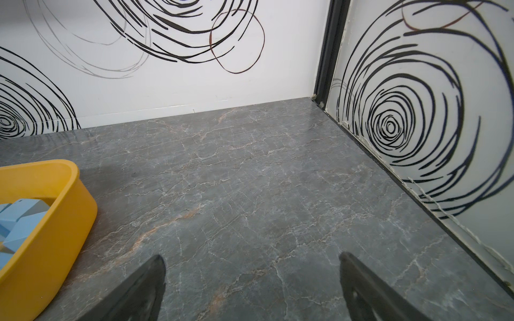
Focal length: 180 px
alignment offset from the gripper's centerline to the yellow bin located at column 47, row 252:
18 cm left, 5 cm down
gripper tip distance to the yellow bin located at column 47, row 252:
19 cm
